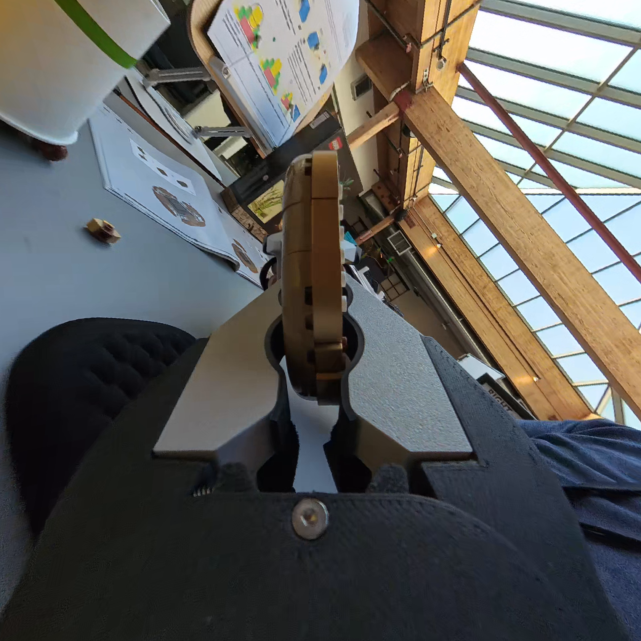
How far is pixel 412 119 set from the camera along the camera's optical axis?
4.664 meters

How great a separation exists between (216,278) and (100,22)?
0.231 meters

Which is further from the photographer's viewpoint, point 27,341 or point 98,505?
point 27,341

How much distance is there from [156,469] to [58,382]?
9.4 centimetres

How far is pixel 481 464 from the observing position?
6.3 cm

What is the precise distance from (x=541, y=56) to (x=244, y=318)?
637.4 cm

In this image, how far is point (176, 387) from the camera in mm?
79

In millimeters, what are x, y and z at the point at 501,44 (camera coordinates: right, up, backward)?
(2641, 4035, -4283)

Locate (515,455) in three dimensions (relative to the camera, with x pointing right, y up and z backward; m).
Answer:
(0.040, -0.027, -0.065)

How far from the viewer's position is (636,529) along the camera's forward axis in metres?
0.261

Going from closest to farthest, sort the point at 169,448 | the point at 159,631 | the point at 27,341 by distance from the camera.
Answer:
the point at 159,631, the point at 169,448, the point at 27,341

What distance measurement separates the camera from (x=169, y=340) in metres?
0.194

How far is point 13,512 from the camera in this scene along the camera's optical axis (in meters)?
0.107

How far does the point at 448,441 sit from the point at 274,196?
60.9 centimetres

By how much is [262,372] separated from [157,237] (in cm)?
26.6

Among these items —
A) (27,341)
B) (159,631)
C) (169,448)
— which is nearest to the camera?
(159,631)

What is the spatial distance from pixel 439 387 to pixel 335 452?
299 millimetres

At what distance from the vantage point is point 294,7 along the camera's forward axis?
477 mm

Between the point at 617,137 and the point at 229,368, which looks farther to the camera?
the point at 617,137

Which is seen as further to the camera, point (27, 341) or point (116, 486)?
point (27, 341)

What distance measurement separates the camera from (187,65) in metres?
2.481

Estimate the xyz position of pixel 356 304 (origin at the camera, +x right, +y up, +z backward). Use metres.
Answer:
(0.013, 0.006, -0.110)

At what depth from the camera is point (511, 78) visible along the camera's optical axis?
4702 millimetres
